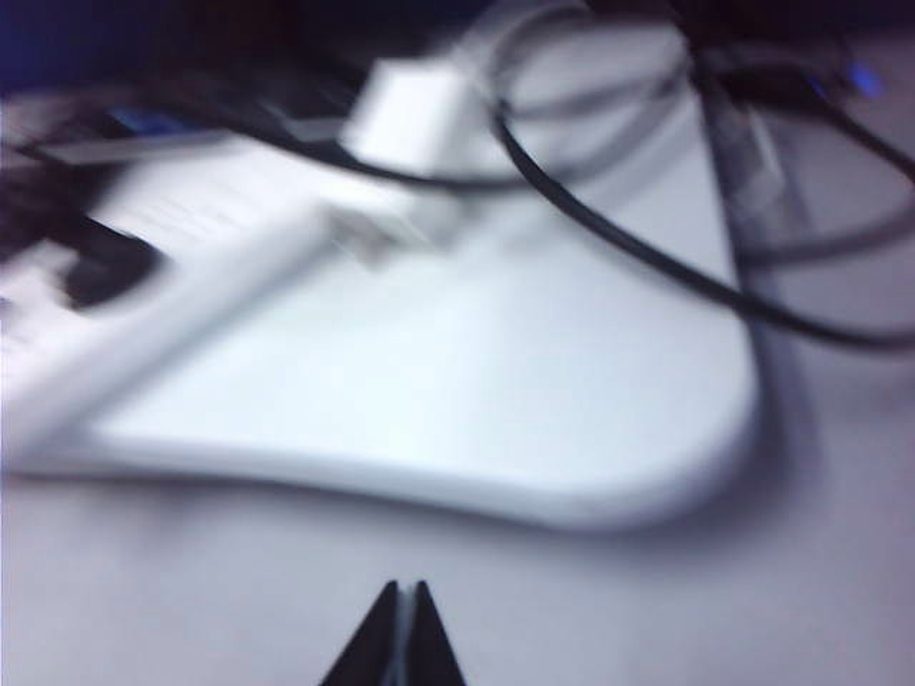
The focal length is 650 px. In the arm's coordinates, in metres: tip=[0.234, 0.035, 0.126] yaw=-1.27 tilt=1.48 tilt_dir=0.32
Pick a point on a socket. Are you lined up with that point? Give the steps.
Socket: pixel (159, 306)
Where the gripper would land if it went straight down: below the picture
Offset right in the picture: about -0.109 m
Offset up in the picture: about 0.135 m
Picture right, in the arm's axes = (cos(yaw), sin(yaw)) = (cos(-1.27), sin(-1.27)) = (0.296, -0.955)
Picture up, in the arm's axes = (-sin(yaw), cos(yaw)) = (0.955, 0.296)
Move = offset right * picture right + offset up * picture up = -0.109 * (0.296, -0.955) + 0.135 * (0.955, 0.296) = (0.097, 0.144) m
Goal = tip + move = (0.234, 0.035) + (0.097, 0.144) = (0.331, 0.179) m
Distance to move = sqrt(0.097^2 + 0.144^2) = 0.174 m
Lined up (within 0.02 m)? 0.174 >= 0.02, so no
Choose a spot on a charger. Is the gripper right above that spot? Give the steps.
Charger: pixel (408, 113)
Where the gripper would land if it went straight down: below the picture
Offset right in the picture: about -0.017 m
Offset up in the picture: about 0.206 m
Picture right, in the arm's axes = (cos(yaw), sin(yaw)) = (cos(-1.27), sin(-1.27)) = (0.296, -0.955)
Picture up, in the arm's axes = (-sin(yaw), cos(yaw)) = (0.955, 0.296)
Move = offset right * picture right + offset up * picture up = -0.017 * (0.296, -0.955) + 0.206 * (0.955, 0.296) = (0.192, 0.077) m
Goal = tip + move = (0.234, 0.035) + (0.192, 0.077) = (0.426, 0.112) m
Distance to move = sqrt(0.192^2 + 0.077^2) = 0.207 m
Lined up (within 0.02 m)? 0.207 >= 0.02, so no
